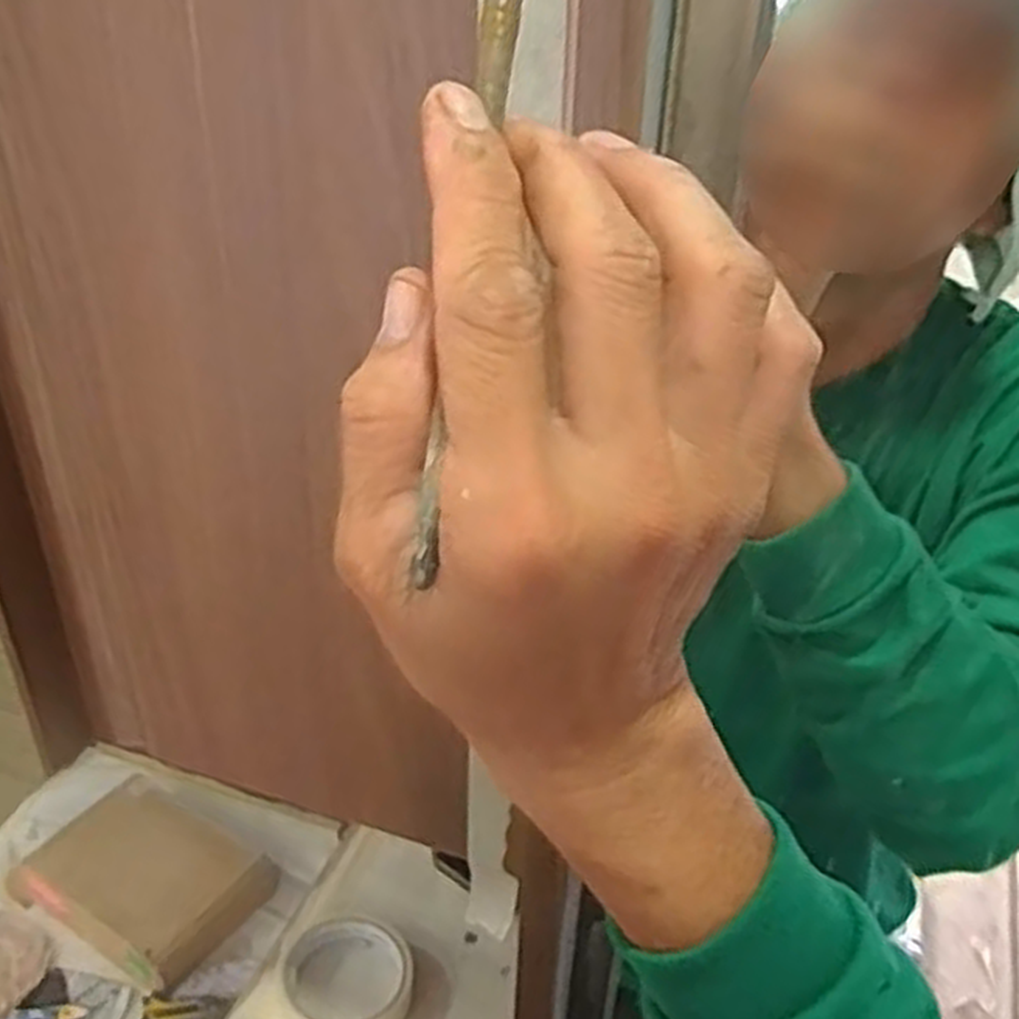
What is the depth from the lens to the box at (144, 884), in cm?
139.5
